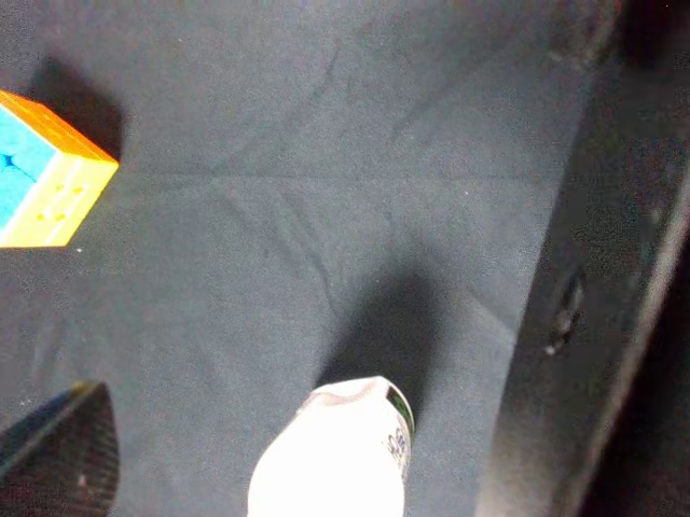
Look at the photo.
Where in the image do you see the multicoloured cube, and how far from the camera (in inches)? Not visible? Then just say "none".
x=43, y=172, 12 in
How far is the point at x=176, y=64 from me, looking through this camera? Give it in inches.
14 in
